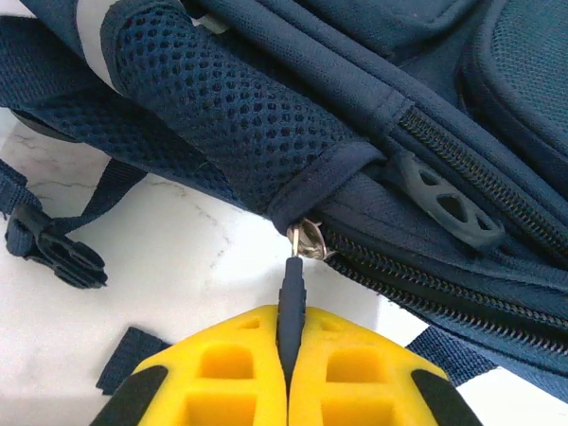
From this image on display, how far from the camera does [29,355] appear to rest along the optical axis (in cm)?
13.6

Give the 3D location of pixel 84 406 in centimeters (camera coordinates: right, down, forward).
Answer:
(-7.5, 7.3, 13.8)

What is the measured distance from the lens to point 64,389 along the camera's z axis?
137 mm

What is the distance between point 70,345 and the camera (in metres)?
0.140

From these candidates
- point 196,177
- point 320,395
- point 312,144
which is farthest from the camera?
point 196,177

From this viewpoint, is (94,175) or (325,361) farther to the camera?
(94,175)

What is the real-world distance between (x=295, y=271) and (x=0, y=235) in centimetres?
12.5

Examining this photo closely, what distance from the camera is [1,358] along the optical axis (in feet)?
0.437

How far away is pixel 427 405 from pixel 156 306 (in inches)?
4.88

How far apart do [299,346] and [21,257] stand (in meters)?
0.126

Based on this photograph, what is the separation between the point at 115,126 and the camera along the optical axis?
0.117 meters

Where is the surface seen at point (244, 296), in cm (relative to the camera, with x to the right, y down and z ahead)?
(-1.8, 3.8, 16.8)

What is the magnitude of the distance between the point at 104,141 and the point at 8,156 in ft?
0.207

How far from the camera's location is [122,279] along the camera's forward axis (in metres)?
0.151

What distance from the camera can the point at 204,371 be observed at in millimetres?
69

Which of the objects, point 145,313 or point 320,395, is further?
point 145,313

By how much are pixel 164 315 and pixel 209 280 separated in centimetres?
2.3

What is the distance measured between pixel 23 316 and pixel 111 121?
83mm

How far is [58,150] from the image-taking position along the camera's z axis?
15.5cm

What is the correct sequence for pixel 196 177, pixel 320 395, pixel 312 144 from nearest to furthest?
1. pixel 320 395
2. pixel 312 144
3. pixel 196 177

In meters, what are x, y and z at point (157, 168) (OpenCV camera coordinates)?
(-0.041, -0.014, 0.120)

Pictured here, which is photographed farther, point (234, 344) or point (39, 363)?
point (39, 363)

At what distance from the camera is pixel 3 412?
130mm
